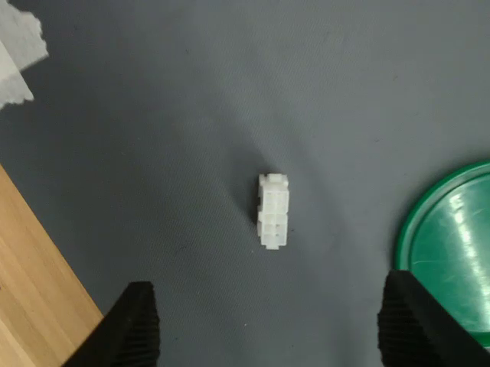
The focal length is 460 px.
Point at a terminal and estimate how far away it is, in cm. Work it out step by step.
Location: (275, 212)
Edges: (273, 173), (273, 249)
Size in pixels = 249 − 173 = 76 px
True size ≈ 2.9 cm
Distance = focal length × true size ÷ size in pixels = 460 × 2.9 ÷ 76 = 17.6 cm
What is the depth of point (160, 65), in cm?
18.4
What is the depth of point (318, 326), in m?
0.21
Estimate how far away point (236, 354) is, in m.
0.21
